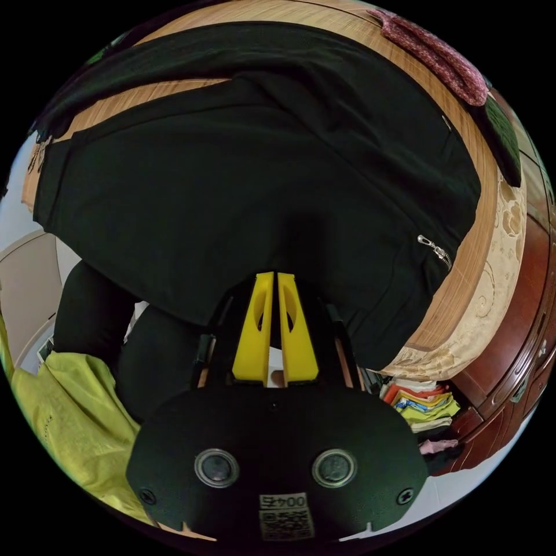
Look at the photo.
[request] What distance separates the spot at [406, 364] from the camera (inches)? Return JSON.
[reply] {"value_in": 15.1}
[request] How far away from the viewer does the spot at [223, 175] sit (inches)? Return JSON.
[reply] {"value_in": 6.9}
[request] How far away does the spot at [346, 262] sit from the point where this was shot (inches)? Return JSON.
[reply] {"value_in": 8.7}
